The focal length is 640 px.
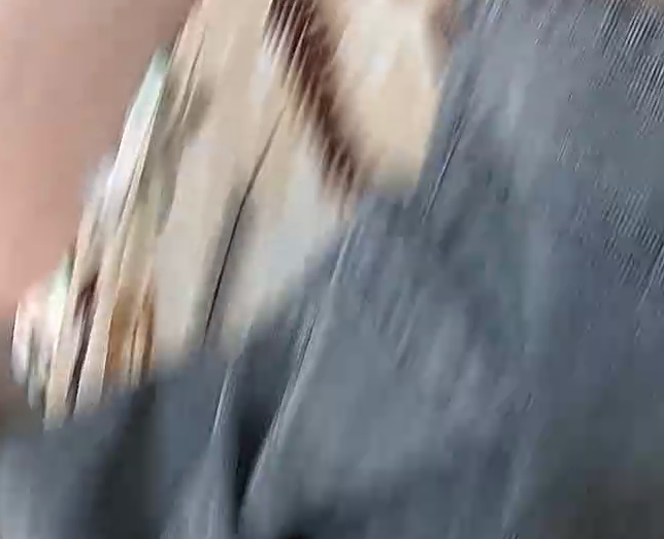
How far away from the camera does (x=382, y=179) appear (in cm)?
26.0

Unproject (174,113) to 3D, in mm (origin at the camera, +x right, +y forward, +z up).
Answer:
(-124, 505, 134)

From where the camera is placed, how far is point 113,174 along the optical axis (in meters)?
0.59

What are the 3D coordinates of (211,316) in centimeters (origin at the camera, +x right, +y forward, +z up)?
(-6.7, 35.1, -2.6)

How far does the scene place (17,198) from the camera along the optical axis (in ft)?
1.99

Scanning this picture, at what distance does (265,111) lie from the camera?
369 mm

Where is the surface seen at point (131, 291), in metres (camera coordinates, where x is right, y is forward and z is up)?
(-0.150, 0.462, -0.012)

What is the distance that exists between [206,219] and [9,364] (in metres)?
0.41

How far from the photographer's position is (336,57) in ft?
1.05

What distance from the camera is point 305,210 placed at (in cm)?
30.3

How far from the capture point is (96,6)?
1.834 ft

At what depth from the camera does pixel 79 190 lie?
611 millimetres

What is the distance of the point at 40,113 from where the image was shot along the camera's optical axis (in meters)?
0.59

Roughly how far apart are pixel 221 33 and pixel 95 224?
23.9 cm
